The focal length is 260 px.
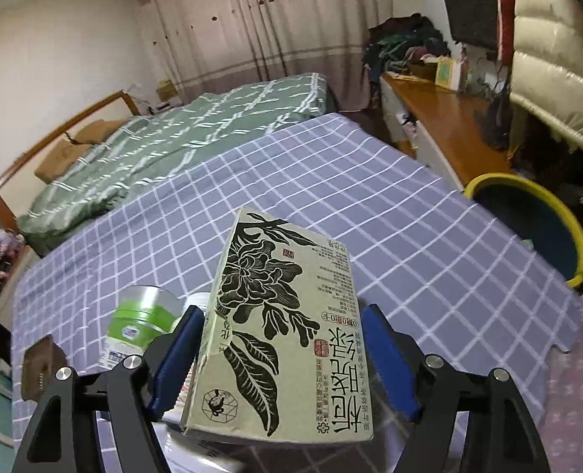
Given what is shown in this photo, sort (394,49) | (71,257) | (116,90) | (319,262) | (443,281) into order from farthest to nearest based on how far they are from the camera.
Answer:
(116,90) → (394,49) → (71,257) → (443,281) → (319,262)

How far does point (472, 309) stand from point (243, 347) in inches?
6.36

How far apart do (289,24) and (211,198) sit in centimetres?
283.5

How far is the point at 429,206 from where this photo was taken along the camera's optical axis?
23.2 centimetres

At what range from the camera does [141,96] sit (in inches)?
96.05

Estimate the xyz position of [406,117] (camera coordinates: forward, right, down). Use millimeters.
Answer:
(1217, 639, -661)

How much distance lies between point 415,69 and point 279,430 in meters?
1.961

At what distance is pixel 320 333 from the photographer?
107 mm

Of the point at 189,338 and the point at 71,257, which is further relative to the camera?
the point at 71,257

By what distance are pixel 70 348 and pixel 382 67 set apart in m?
2.335

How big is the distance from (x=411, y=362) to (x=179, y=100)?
3536 mm

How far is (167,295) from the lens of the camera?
0.537 ft

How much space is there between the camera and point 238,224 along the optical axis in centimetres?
13.3

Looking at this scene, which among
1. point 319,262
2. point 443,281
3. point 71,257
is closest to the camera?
point 319,262

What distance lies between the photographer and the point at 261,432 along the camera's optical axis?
0.067 metres

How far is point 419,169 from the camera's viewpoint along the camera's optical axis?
27.9cm

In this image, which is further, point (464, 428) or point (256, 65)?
point (256, 65)

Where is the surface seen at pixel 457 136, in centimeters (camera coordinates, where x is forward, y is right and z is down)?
(70.9, 57.5, -35.1)

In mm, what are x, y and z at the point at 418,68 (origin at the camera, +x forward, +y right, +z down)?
(1320, 873, -1147)

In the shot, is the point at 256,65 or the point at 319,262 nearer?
the point at 319,262

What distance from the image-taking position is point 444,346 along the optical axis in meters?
0.136

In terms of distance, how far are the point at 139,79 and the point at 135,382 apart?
139.94 inches

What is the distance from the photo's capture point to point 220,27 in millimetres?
2129
